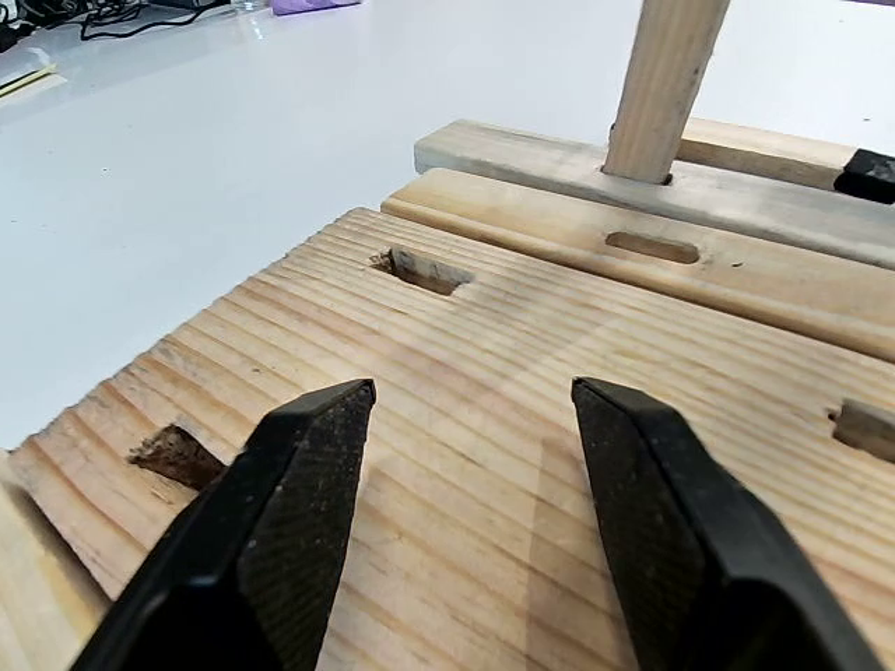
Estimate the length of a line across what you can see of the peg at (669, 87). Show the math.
Real size ≈ 2.7 cm
Opposite edges: (626, 73), (695, 96)
Size in the image = √((695 - 626)² + (96 - 73)²) = 73 px
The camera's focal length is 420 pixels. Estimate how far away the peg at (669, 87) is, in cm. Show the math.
Depth = focal length · real size / size in the image = 420 · 2.7 / 73 = 15.5 cm
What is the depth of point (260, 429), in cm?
6.9
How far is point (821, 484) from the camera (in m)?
0.093
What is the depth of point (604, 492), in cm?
8.7
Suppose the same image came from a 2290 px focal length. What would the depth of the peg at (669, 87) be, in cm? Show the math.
Depth = focal length · real size / size in the image = 2290 · 2.7 / 73 = 84.7 cm
